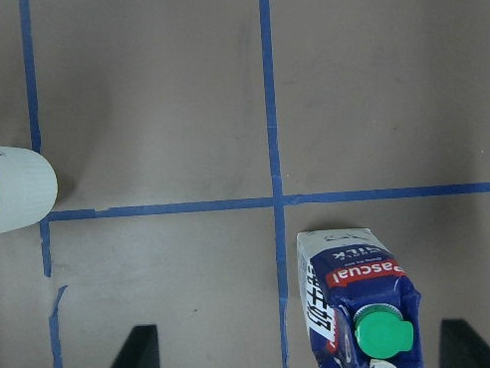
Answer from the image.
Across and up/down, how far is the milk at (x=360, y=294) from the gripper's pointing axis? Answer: 0.051 meters right / 0.042 meters down
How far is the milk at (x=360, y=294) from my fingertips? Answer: 0.151 meters
